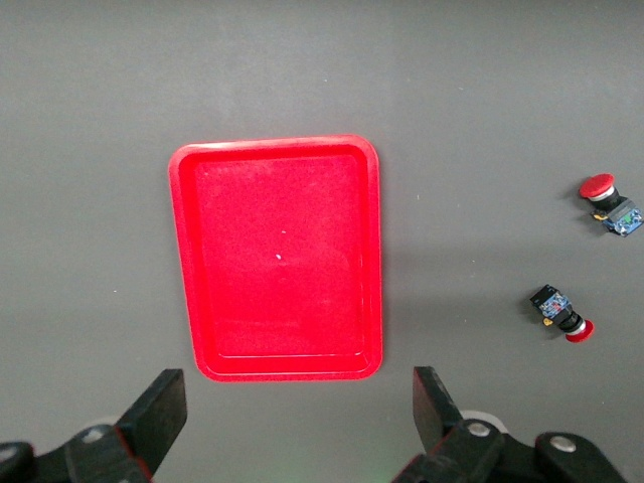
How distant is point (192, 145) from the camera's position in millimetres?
494

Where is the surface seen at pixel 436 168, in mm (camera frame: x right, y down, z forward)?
(144, -100, 503)

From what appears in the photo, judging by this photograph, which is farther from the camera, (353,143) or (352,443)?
(352,443)

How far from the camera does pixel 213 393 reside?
0.597m

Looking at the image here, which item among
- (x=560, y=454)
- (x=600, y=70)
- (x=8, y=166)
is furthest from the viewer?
(x=8, y=166)

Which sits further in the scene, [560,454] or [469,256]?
[469,256]

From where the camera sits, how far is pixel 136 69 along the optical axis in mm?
493

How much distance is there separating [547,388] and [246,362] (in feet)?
1.460

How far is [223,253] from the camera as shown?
1.779 feet

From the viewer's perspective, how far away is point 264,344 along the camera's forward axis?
1.877ft

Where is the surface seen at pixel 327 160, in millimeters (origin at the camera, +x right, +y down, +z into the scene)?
(3, -111, 507)

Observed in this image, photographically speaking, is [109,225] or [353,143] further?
[109,225]

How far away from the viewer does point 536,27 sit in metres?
0.460

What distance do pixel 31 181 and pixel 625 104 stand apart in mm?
780

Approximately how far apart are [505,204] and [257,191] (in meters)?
0.328

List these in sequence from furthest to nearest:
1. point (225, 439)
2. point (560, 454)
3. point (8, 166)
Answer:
point (225, 439)
point (8, 166)
point (560, 454)

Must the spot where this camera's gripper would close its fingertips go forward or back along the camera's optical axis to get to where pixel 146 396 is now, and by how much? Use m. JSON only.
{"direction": "back", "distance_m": 0.037}

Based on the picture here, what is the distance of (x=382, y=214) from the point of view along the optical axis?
0.520m

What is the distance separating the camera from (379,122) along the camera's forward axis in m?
0.494

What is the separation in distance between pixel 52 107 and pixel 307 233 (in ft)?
1.227

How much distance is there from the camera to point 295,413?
1.961ft

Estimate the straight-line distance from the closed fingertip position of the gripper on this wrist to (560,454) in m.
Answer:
0.099

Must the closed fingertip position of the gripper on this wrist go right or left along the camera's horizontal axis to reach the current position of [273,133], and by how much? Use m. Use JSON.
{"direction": "left", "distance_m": 0.057}

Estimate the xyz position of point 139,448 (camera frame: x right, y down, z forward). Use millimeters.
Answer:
(-55, 60, 115)

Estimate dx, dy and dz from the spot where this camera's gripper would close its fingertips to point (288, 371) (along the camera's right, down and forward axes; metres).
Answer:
(-0.042, 0.117, 0.391)

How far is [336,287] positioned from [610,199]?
360 millimetres

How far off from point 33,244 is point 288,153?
392 millimetres
